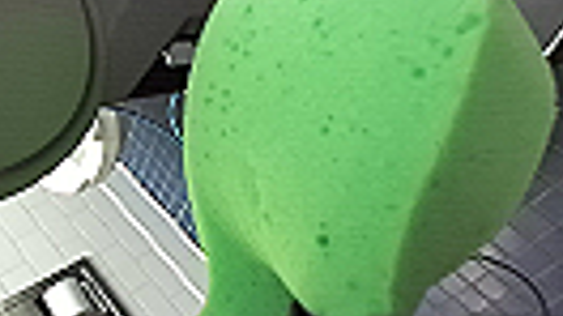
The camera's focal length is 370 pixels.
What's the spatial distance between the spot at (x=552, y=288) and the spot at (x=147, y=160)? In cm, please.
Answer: Around 110.6 cm.
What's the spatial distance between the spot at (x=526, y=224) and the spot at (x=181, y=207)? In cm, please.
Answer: Around 92.5 cm.
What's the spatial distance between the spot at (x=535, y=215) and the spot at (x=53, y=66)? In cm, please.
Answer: Around 75.8 cm.
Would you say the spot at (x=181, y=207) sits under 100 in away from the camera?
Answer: Yes.
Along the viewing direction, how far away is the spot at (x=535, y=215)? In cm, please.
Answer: Looks like 66.9 cm.
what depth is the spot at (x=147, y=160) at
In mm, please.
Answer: Maybe 1236 mm.
